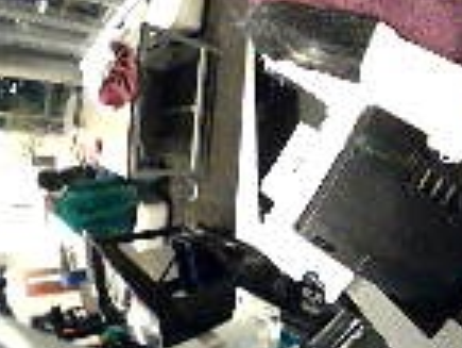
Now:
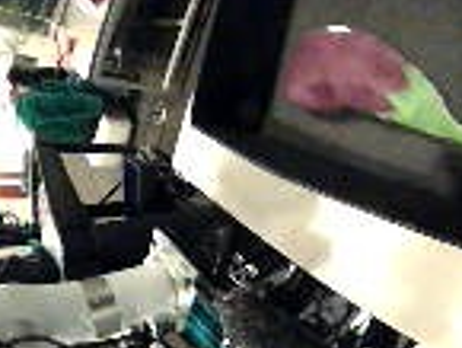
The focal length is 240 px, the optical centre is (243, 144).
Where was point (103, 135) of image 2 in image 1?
[143, 222]
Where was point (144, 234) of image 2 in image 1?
[222, 297]
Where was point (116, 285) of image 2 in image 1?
[223, 335]
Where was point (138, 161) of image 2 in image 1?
[186, 238]
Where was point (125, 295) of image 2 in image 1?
[231, 340]
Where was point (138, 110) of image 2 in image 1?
[170, 192]
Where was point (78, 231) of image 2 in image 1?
[166, 307]
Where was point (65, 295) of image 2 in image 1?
out of view
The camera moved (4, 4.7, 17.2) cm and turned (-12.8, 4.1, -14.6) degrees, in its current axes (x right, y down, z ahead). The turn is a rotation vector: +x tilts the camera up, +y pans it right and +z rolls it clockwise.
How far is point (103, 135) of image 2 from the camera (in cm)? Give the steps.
Match in image 1: (143, 222)
Lens distortion: too large to triangulate
Estimated depth ≈ 178.4 cm
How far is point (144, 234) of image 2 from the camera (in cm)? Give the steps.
Match in image 1: (222, 297)
Lens distortion: too large to triangulate
Estimated depth ≈ 61.2 cm
